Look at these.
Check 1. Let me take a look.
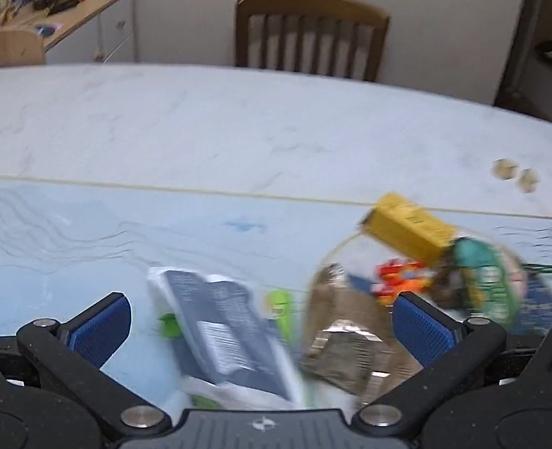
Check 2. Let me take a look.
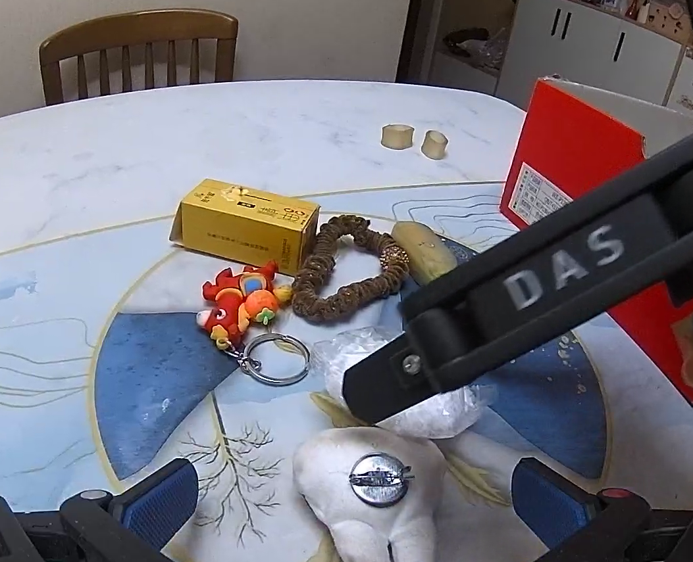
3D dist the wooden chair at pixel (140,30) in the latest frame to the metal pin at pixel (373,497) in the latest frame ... 44.3 inches.
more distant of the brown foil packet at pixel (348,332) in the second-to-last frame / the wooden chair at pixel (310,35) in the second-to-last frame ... The wooden chair.
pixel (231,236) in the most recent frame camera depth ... 10.2 inches.
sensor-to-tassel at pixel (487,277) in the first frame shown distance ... 10.6 inches.
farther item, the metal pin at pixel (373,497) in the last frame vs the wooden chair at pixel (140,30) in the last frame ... The wooden chair.
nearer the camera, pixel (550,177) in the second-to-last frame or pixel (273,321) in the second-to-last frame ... Pixel (273,321) in the second-to-last frame.
